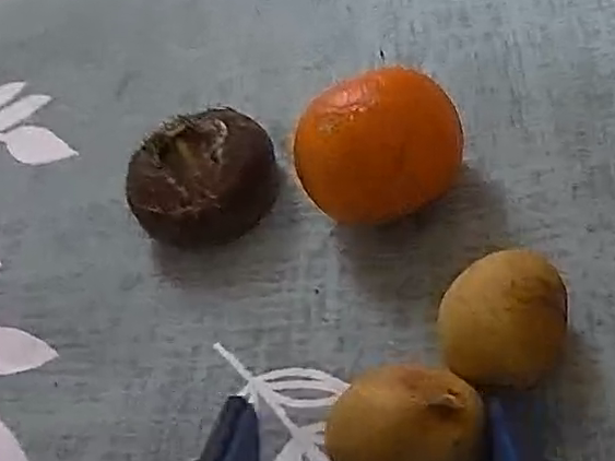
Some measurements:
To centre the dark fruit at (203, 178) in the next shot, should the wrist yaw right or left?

Left.

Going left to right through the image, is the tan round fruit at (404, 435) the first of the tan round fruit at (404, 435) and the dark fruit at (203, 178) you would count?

No.

